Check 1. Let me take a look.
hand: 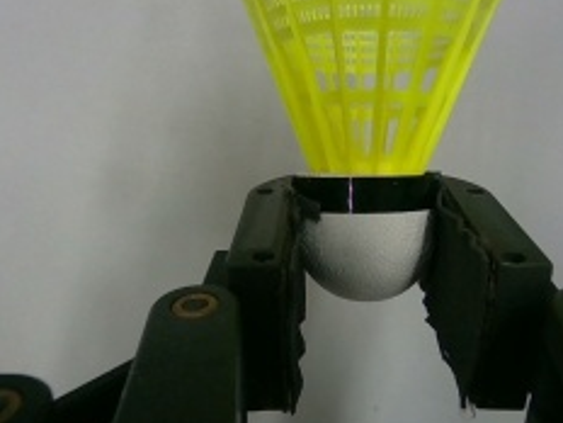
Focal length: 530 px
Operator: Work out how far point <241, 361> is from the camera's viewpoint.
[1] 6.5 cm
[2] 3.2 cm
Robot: [1]
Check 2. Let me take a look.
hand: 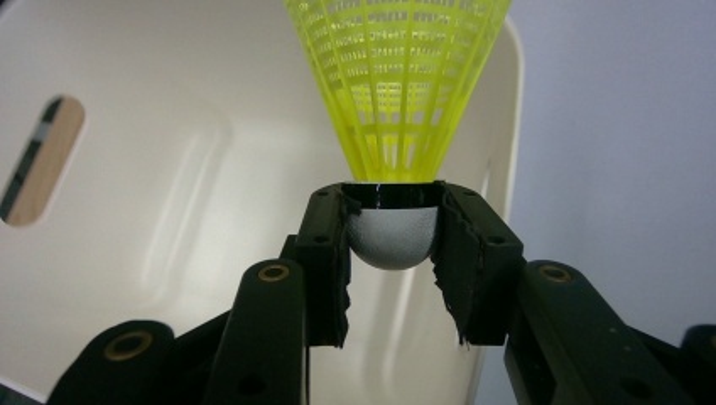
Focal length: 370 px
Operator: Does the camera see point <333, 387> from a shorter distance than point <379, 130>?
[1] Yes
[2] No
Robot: [2]
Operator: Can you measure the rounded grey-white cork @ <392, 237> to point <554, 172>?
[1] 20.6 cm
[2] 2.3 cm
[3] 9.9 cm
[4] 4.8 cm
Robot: [1]
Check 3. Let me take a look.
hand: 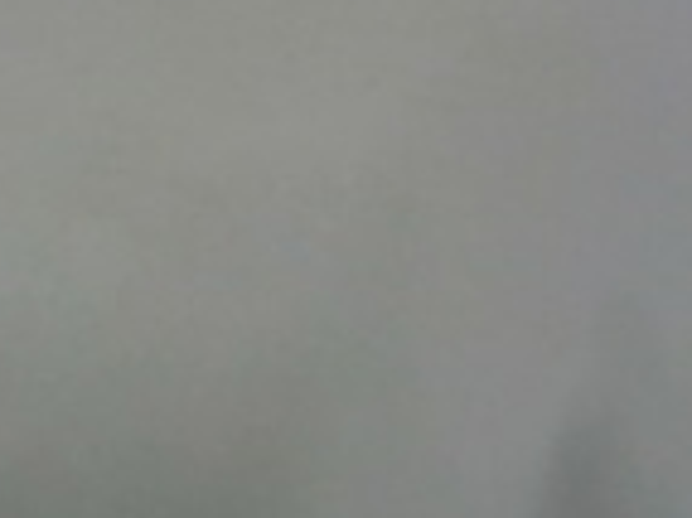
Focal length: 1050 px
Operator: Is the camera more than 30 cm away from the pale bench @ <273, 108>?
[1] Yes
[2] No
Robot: [2]
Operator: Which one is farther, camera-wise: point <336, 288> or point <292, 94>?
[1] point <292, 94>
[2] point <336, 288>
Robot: [1]
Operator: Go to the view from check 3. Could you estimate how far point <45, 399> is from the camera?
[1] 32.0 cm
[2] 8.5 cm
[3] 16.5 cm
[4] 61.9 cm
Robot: [3]
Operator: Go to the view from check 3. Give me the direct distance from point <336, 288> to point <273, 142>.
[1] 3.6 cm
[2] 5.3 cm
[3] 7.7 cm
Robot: [1]
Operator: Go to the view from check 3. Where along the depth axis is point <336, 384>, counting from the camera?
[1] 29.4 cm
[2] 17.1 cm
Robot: [2]
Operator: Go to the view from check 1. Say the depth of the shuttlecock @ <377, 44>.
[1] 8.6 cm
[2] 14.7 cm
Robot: [1]
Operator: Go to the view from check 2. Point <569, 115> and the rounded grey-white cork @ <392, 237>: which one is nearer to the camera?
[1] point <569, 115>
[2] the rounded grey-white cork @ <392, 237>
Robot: [2]
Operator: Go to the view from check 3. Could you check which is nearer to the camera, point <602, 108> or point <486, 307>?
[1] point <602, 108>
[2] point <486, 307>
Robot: [2]
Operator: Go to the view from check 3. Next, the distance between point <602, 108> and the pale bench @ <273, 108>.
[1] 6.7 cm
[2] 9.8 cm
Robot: [1]
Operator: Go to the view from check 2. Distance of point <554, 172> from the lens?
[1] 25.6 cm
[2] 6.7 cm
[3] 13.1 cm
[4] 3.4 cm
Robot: [1]
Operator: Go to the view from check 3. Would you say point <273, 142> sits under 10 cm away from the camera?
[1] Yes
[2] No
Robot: [2]
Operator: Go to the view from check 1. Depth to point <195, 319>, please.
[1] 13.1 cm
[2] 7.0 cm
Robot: [2]
